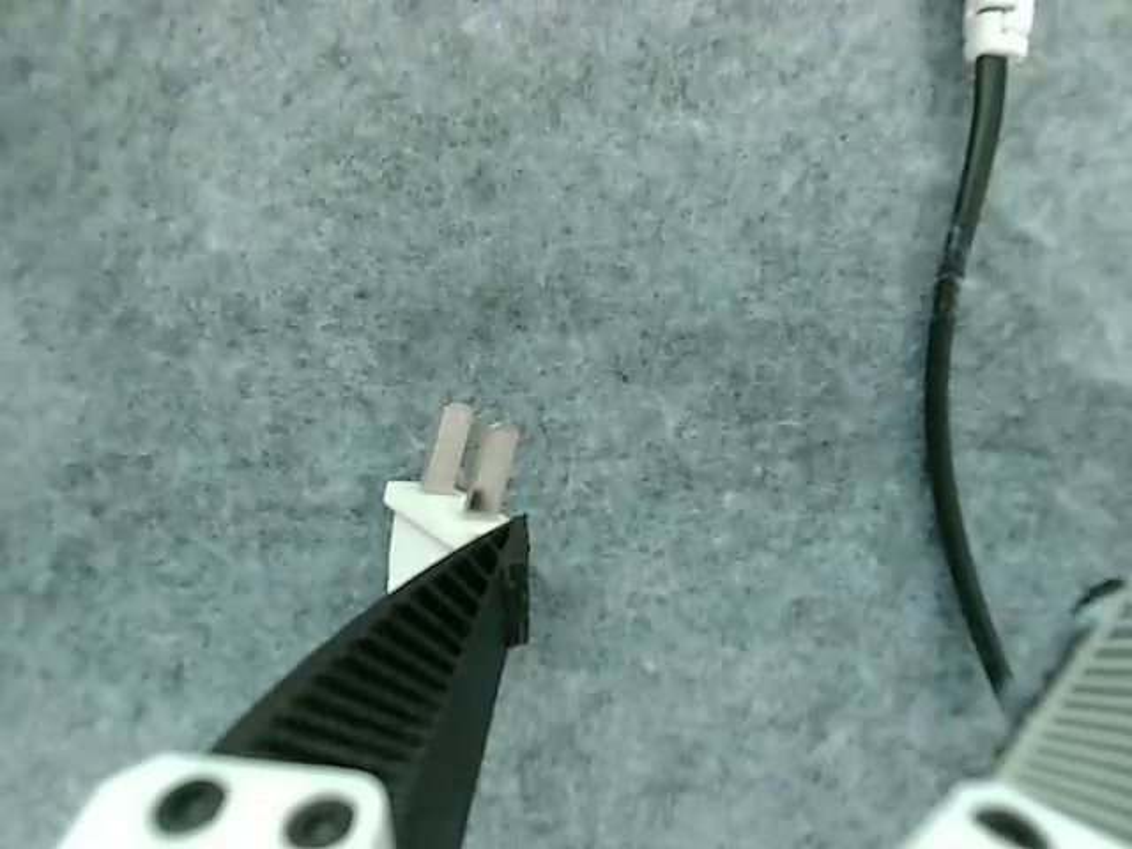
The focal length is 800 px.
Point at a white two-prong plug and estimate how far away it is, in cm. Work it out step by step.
Pixel: (437, 517)
Edge pixels: (388, 580), (505, 425)
Apparent span = √((505 - 388)² + (580 - 425)²) = 194 px
Physical span ≈ 3.2 cm
Distance from the camera = focal length · physical span / apparent span = 800 · 3.2 / 194 = 13.2 cm
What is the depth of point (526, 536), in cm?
12.3
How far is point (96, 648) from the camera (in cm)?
13.9
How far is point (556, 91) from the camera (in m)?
0.137
